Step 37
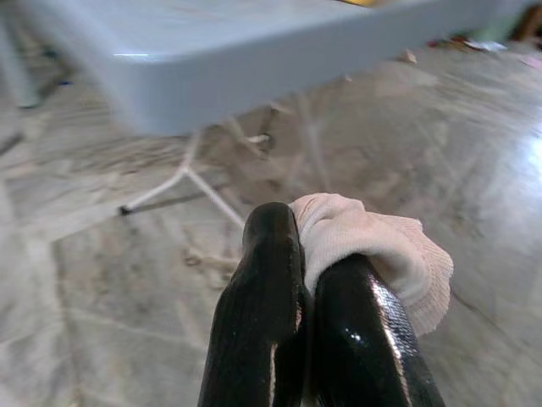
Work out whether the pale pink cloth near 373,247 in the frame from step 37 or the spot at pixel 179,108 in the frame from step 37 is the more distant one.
The spot at pixel 179,108 in the frame from step 37 is further away.
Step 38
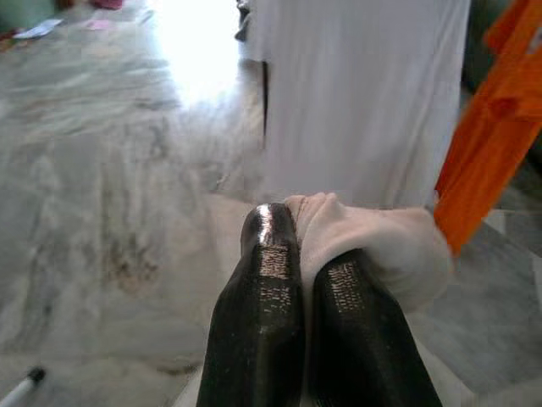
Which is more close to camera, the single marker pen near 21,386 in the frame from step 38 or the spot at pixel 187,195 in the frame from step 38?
That would be the single marker pen near 21,386 in the frame from step 38.
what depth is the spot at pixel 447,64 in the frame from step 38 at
It's about 40.9 centimetres away.
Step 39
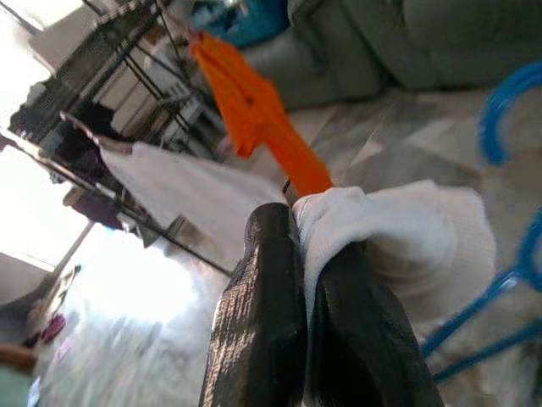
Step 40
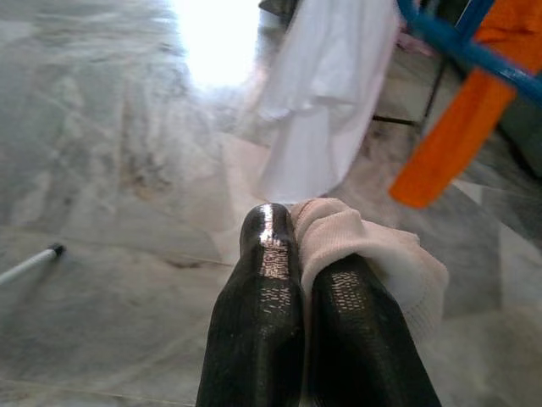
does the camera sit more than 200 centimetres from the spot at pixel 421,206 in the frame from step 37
No.
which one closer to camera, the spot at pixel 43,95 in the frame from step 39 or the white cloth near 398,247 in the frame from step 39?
The white cloth near 398,247 in the frame from step 39 sits closer.
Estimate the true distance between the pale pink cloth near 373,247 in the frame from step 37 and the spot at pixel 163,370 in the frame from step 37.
Close to 79.4 centimetres.
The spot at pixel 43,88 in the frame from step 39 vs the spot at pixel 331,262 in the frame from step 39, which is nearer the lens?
The spot at pixel 331,262 in the frame from step 39 is nearer.
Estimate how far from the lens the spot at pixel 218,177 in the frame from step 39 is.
Depth: 73.7 centimetres.
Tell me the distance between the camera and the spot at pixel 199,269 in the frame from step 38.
Roughly 86.9 centimetres.
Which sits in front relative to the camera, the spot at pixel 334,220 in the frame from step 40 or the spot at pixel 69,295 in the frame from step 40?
The spot at pixel 334,220 in the frame from step 40 is closer to the camera.
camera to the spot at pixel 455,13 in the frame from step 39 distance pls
The spot at pixel 455,13 in the frame from step 39 sits about 87.1 centimetres away.
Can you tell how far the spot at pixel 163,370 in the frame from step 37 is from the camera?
The camera is 73.3 centimetres from the spot at pixel 163,370 in the frame from step 37.
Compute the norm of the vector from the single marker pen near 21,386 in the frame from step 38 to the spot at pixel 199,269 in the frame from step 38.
~41.7 centimetres
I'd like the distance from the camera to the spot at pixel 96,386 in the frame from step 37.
It's 70.7 centimetres away.
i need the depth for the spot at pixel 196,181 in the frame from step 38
It's about 105.9 centimetres away.
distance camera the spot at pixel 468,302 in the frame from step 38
Maybe 84.6 centimetres.
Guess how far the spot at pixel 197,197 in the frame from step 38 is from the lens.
That's 101.4 centimetres.
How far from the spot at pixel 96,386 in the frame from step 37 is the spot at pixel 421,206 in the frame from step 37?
100.2 centimetres
